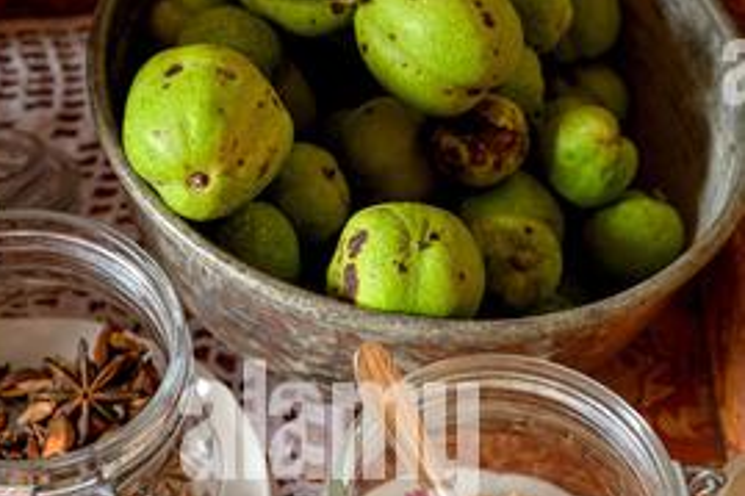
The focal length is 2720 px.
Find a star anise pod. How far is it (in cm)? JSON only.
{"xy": [87, 392], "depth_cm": 86.0}
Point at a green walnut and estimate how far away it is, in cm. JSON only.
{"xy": [206, 131], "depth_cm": 82.5}
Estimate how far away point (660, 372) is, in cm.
95.5
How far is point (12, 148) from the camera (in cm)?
96.2
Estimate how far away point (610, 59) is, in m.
0.97
